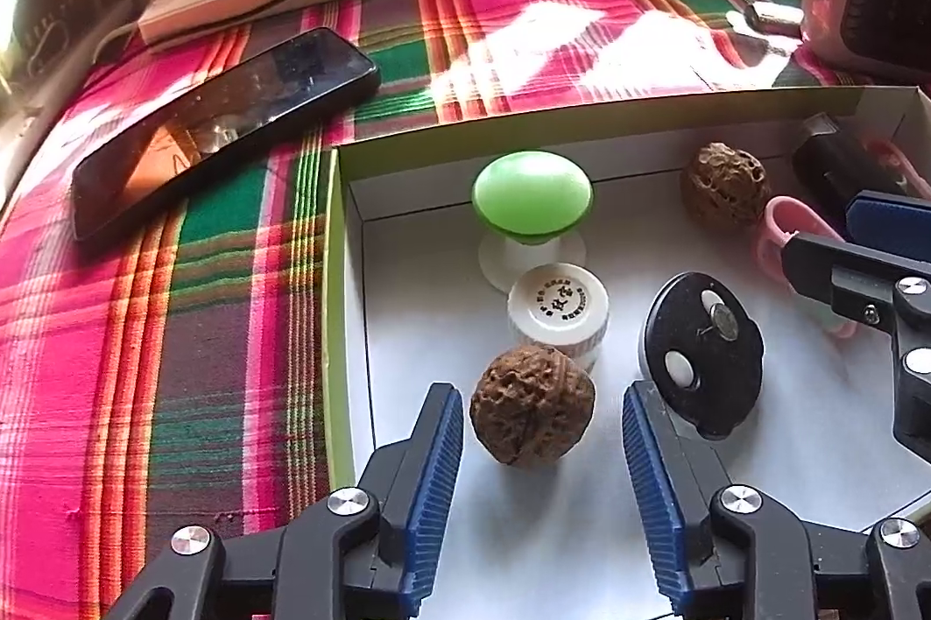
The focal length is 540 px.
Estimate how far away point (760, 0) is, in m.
0.310
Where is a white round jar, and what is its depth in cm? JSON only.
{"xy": [559, 313], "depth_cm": 13.8}
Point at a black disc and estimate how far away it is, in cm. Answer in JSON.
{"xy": [703, 353], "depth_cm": 12.8}
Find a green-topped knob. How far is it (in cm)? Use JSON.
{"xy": [532, 191], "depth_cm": 14.7}
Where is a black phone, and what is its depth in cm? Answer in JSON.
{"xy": [226, 121], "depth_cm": 20.6}
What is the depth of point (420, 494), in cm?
8.2
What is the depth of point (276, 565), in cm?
6.4
